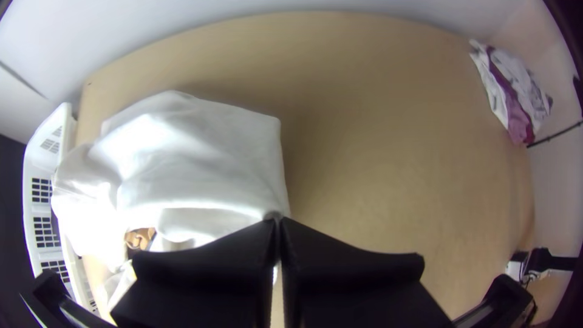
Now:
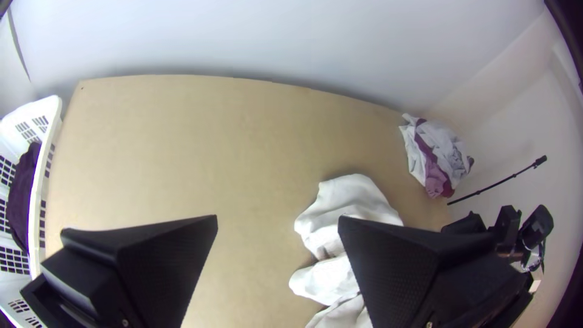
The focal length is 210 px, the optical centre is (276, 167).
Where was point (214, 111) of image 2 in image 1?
[243, 57]
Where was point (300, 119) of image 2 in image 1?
[358, 49]
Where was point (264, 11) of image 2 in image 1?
out of view
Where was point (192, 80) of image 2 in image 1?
[209, 30]
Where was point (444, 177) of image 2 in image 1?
[526, 118]
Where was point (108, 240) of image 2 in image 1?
on the gripper
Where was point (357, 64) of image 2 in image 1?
out of view
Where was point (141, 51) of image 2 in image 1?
[145, 23]
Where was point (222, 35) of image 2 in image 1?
out of view
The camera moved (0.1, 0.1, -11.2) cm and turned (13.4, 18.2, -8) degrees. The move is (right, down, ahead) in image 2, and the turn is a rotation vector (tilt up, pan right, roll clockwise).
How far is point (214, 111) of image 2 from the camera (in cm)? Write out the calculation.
In image 1: (243, 57)
Lens distortion: too large to triangulate
Depth by eye ≈ 41.3 cm
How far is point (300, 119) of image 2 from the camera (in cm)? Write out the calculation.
In image 1: (358, 49)
Lens distortion: too large to triangulate
Depth by eye ≈ 48.8 cm
